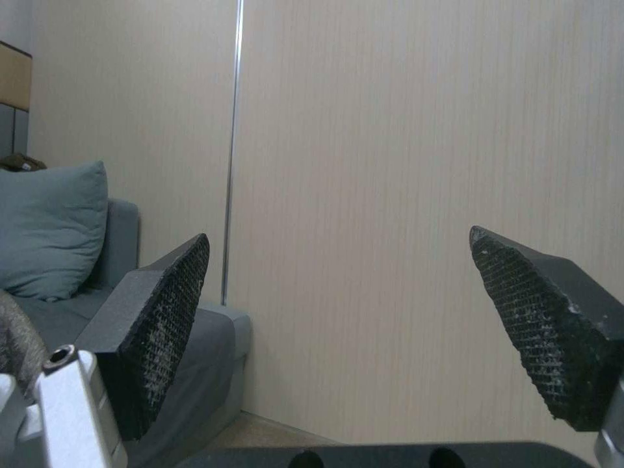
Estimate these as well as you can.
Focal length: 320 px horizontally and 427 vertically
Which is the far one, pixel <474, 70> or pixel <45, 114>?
pixel <45, 114>

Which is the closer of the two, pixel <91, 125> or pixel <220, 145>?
pixel <220, 145>

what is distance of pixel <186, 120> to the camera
roughly 122.0 cm

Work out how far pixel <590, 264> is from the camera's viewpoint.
roughly 79.2 cm

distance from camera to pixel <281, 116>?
roughly 109.3 cm

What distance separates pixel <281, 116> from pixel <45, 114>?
roughly 123.4 cm

